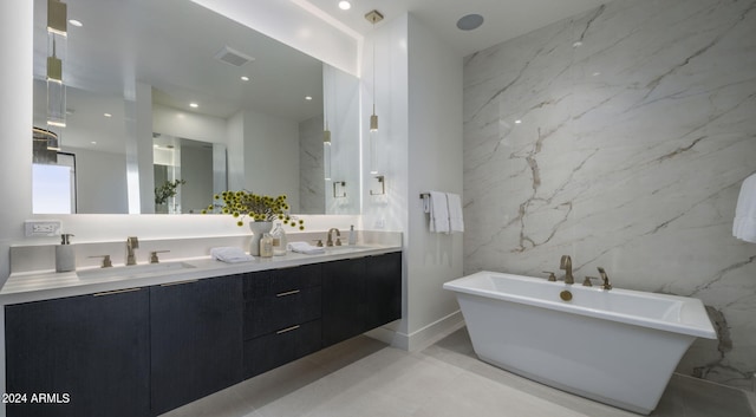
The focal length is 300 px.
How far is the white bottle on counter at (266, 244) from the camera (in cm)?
197.9
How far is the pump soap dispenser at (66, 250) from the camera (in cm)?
146.1
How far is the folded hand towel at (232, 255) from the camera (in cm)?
179.1
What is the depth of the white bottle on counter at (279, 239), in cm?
217.8
